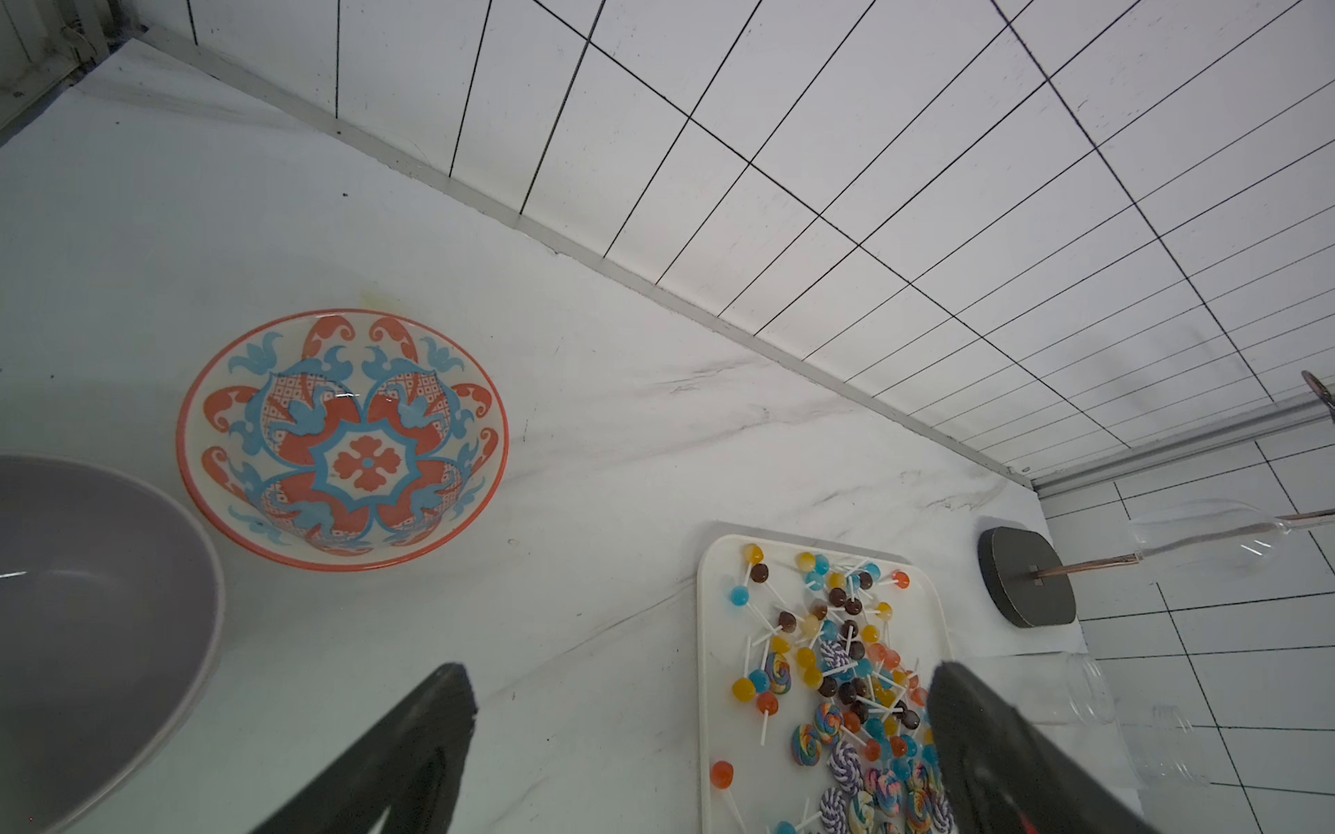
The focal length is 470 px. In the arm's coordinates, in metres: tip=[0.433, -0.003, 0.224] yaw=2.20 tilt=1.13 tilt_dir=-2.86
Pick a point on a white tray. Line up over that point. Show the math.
White tray: pixel (772, 783)
Going straight down, the gripper lands at: (459, 710)
Error right in the image ≈ 0.206 m
Error up in the image ≈ -0.038 m
Image right, in the arm's axes = (cos(yaw), sin(yaw)) = (cos(2.20), sin(2.20)) = (-0.589, 0.808)
Image up, in the arm's axes = (-sin(yaw), cos(yaw)) = (-0.808, -0.589)
Move = error right × image right + error up × image up = 0.206 × (-0.589, 0.808) + (-0.038) × (-0.808, -0.589) = (-0.091, 0.189) m
Goal = tip + move = (0.433, -0.003) + (-0.091, 0.189) = (0.342, 0.186) m
Distance to move = √((-0.091)² + 0.189²) = 0.210 m
Lined up before moving (within 0.02 m)? 0.210 ≥ 0.02, so no
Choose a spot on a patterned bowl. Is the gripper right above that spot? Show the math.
Patterned bowl: pixel (345, 432)
Going straight down, the gripper lands at: (459, 710)
Error right in the image ≈ -0.086 m
Error up in the image ≈ 0.115 m
Image right, in the arm's axes = (cos(yaw), sin(yaw)) = (cos(2.20), sin(2.20)) = (-0.589, 0.808)
Image up, in the arm's axes = (-sin(yaw), cos(yaw)) = (-0.808, -0.589)
Move = error right × image right + error up × image up = -0.086 × (-0.589, 0.808) + 0.115 × (-0.808, -0.589) = (-0.042, -0.137) m
Goal = tip + move = (0.433, -0.003) + (-0.042, -0.137) = (0.391, -0.140) m
Distance to move = √((-0.042)² + (-0.137)²) = 0.143 m
Lined up (within 0.02 m)? 0.143 ≥ 0.02, so no
